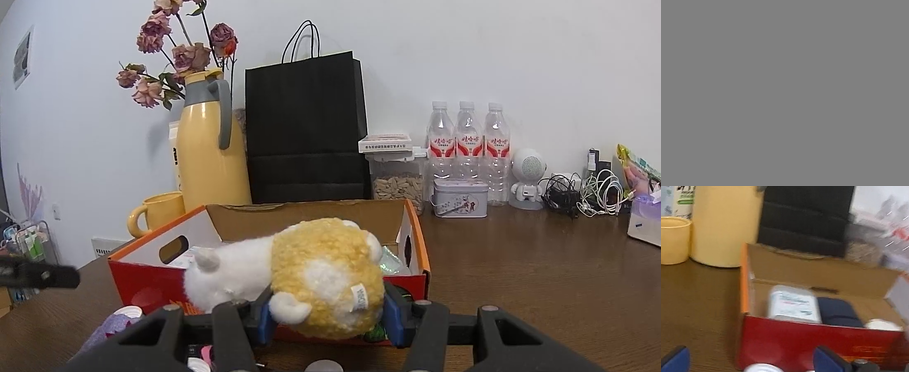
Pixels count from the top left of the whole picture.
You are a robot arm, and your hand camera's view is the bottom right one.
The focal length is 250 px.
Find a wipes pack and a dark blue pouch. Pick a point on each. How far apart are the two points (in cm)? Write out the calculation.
Wipes pack: at (794, 304), depth ≈ 30.9 cm
Dark blue pouch: at (837, 310), depth ≈ 34.2 cm
Offset in the image plane ≈ 7.1 cm
Depth offset = 34.2 - 30.9 = 3.3 cm
Straight-line distance = √(offset in the image plane² + depth offset²) = √(7.1² + 3.3²) = 7.8 cm
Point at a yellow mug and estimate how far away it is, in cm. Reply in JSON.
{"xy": [663, 240], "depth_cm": 44.0}
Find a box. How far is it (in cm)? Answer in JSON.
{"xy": [806, 345], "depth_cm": 23.4}
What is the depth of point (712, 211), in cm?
44.4
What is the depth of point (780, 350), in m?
0.236
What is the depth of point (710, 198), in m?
0.435
